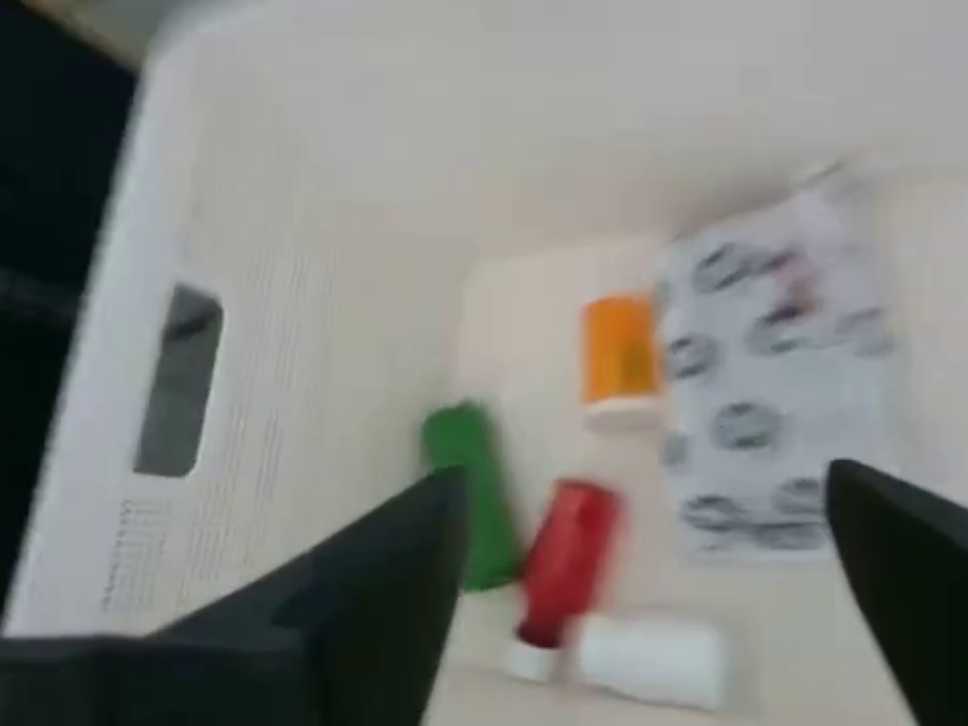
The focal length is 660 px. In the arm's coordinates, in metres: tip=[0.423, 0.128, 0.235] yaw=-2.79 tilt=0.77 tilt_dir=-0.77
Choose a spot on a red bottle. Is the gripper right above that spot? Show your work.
Red bottle: pixel (567, 559)
Where the gripper would land: (787, 548)
Error right in the picture ≈ -0.108 m
Error up in the picture ≈ -0.002 m
Picture right, in the arm's axes = (cos(yaw), sin(yaw)) = (cos(-2.79), sin(-2.79)) = (-0.939, -0.344)
Picture up, in the arm's axes = (-sin(yaw), cos(yaw)) = (0.344, -0.939)
Move = error right × picture right + error up × picture up = -0.108 × (-0.939, -0.344) + (-0.002) × (0.344, -0.939) = (0.101, 0.039) m
Target = tip + move = (0.423, 0.128) + (0.101, 0.039) = (0.524, 0.167) m
Length of the move = √(0.101² + 0.039²) = 0.108 m
Lined up (within 0.02 m)? 0.108 ≥ 0.02, so no
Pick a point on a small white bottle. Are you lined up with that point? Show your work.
Small white bottle: pixel (652, 660)
Where the gripper would land: (787, 548)
Error right in the picture ≈ -0.069 m
Error up in the picture ≈ -0.049 m
Picture right, in the arm's axes = (cos(yaw), sin(yaw)) = (cos(-2.79), sin(-2.79)) = (-0.939, -0.344)
Picture up, in the arm's axes = (-sin(yaw), cos(yaw)) = (0.344, -0.939)
Move = error right × picture right + error up × picture up = -0.069 × (-0.939, -0.344) + (-0.049) × (0.344, -0.939) = (0.048, 0.070) m
Target = tip + move = (0.423, 0.128) + (0.048, 0.070) = (0.471, 0.198) m
Length of the move = √(0.048² + 0.070²) = 0.085 m
Lined up (within 0.02 m)? 0.085 ≥ 0.02, so no
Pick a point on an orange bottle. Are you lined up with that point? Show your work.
Orange bottle: pixel (618, 357)
Where the gripper would land: (787, 548)
Error right in the picture ≈ -0.073 m
Error up in the picture ≈ 0.096 m
Picture right, in the arm's axes = (cos(yaw), sin(yaw)) = (cos(-2.79), sin(-2.79)) = (-0.939, -0.344)
Picture up, in the arm's axes = (-sin(yaw), cos(yaw)) = (0.344, -0.939)
Move = error right × picture right + error up × picture up = -0.073 × (-0.939, -0.344) + 0.096 × (0.344, -0.939) = (0.102, -0.065) m
Target = tip + move = (0.423, 0.128) + (0.102, -0.065) = (0.525, 0.063) m
Length of the move = √(0.102² + (-0.065)²) = 0.121 m
Lined up (within 0.02 m)? 0.121 ≥ 0.02, so no
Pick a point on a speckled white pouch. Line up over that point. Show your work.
Speckled white pouch: pixel (769, 364)
Where the gripper would land: (787, 548)
Error right in the picture ≈ 0.002 m
Error up in the picture ≈ 0.079 m
Picture right, in the arm's axes = (cos(yaw), sin(yaw)) = (cos(-2.79), sin(-2.79)) = (-0.939, -0.344)
Picture up, in the arm's axes = (-sin(yaw), cos(yaw)) = (0.344, -0.939)
Move = error right × picture right + error up × picture up = 0.002 × (-0.939, -0.344) + 0.079 × (0.344, -0.939) = (0.025, -0.075) m
Target = tip + move = (0.423, 0.128) + (0.025, -0.075) = (0.448, 0.053) m
Length of the move = √(0.025² + (-0.075)²) = 0.079 m
Lined up before the move (within 0.02 m)? 0.079 ≥ 0.02, so no
